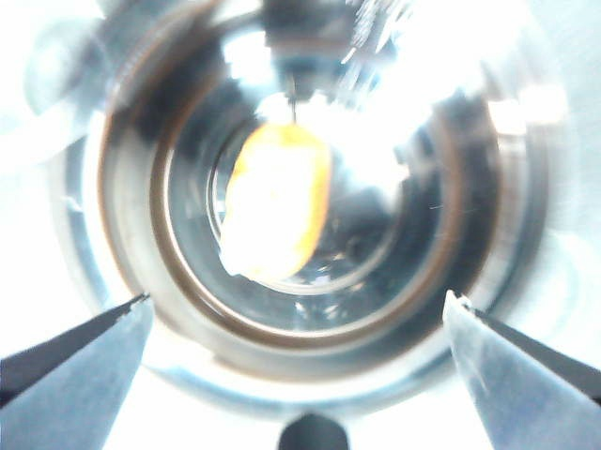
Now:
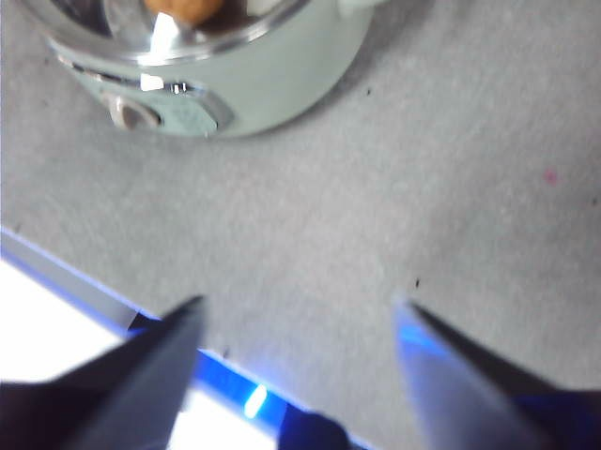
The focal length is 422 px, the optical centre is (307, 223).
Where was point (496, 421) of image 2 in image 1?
on the gripper
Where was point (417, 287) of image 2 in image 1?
out of view
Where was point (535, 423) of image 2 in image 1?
on the gripper
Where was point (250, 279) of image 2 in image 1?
out of view
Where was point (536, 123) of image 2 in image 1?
out of view
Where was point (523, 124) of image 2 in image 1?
out of view
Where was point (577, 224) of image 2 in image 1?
out of view
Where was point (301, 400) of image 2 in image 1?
out of view
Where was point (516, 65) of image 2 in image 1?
out of view
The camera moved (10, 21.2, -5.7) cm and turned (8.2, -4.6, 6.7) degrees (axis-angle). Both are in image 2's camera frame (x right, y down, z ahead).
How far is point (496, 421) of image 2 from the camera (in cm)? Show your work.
In image 1: it moves with the camera, so can't triangulate
Depth ≈ 5.4 cm
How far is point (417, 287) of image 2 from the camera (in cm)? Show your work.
In image 1: out of view, so can't triangulate
Depth ≈ 33.9 cm
